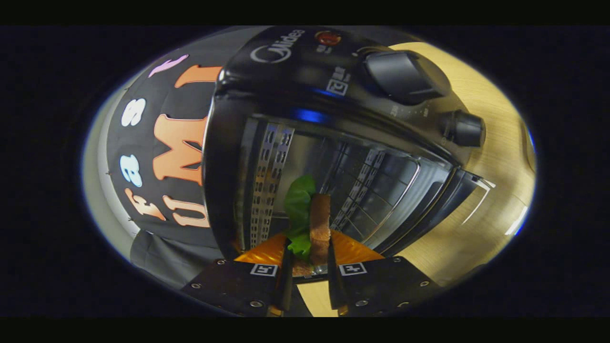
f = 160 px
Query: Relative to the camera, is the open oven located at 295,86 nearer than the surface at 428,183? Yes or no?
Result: yes
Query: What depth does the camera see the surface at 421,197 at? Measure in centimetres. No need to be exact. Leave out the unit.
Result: 12
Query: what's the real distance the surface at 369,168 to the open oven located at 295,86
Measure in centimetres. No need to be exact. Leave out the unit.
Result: 16
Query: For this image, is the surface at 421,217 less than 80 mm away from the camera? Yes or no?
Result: no
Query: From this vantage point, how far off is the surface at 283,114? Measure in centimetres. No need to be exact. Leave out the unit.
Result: 5
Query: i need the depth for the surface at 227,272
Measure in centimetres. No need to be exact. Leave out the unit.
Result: 6
